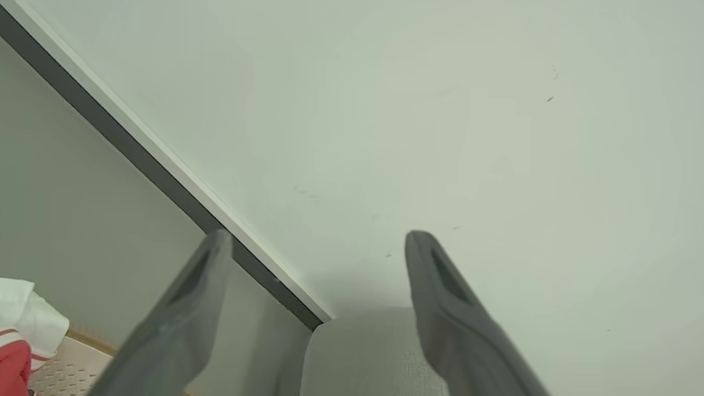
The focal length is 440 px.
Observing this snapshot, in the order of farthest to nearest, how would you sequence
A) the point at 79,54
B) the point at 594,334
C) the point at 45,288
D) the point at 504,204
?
the point at 594,334
the point at 504,204
the point at 79,54
the point at 45,288

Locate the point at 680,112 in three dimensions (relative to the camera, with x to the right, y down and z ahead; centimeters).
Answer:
(45.2, -11.8, 62.9)

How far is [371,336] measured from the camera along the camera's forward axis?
68.3 centimetres

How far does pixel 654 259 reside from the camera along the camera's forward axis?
779mm

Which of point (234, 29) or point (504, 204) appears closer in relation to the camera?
point (234, 29)

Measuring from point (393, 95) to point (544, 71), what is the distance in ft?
0.65

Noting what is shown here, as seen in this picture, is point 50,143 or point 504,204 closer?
point 50,143

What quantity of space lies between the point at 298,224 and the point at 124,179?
0.29m

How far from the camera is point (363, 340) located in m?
0.68

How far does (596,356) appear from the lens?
0.93m

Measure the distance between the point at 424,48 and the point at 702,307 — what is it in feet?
2.45

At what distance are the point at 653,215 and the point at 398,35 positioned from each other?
50.9 cm

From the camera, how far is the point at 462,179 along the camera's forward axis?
2.280 ft

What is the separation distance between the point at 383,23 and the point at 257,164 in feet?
0.89

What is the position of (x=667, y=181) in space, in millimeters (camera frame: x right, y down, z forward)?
(481, -24, 692)

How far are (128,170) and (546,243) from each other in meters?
0.72

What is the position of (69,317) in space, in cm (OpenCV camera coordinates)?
(-35.5, 15.1, 50.8)

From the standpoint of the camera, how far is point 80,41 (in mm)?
565

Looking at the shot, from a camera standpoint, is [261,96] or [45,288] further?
[261,96]

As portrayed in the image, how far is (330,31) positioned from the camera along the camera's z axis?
57.0 centimetres

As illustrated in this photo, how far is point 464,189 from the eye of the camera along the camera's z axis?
2.310 ft

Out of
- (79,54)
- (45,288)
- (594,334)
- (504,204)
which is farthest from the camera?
(594,334)

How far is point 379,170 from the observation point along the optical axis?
68.2 centimetres
